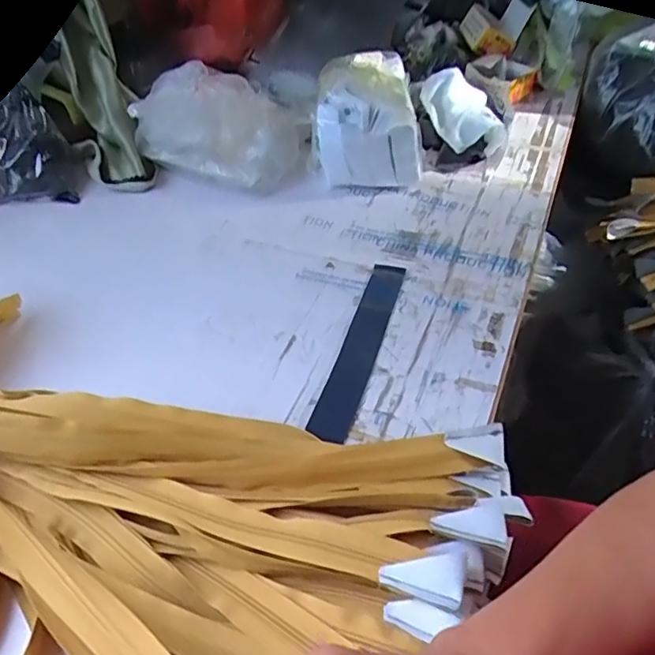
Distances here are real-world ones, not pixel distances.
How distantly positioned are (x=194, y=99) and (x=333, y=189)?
21.7 centimetres

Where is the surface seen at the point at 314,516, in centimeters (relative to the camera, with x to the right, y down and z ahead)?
(-0.9, 13.5, 41.2)

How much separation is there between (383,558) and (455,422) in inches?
7.08

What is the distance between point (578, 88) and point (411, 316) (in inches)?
23.00

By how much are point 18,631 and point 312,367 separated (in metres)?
0.319

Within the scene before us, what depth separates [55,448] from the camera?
467 millimetres

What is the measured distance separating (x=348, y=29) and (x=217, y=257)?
580 millimetres

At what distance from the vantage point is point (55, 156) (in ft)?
2.744

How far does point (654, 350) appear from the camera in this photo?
784 mm

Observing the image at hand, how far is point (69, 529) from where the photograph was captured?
0.447 meters

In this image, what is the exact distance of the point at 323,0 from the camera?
1037 millimetres

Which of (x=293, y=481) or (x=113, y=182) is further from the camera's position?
(x=113, y=182)

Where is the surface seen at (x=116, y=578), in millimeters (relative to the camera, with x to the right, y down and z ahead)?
(-152, 180, 415)

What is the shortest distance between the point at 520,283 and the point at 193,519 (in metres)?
0.428

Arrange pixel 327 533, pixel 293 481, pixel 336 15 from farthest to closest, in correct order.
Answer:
1. pixel 336 15
2. pixel 293 481
3. pixel 327 533

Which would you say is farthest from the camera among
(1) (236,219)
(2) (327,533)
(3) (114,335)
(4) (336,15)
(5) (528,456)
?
(4) (336,15)

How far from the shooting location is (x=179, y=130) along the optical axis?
2.553 feet

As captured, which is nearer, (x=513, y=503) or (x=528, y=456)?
(x=513, y=503)

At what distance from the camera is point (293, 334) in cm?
60.9

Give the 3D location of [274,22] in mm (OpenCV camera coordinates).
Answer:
(-88, -504, 953)

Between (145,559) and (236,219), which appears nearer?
(145,559)

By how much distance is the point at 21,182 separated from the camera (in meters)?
0.798

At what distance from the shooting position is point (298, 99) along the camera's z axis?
0.886 meters
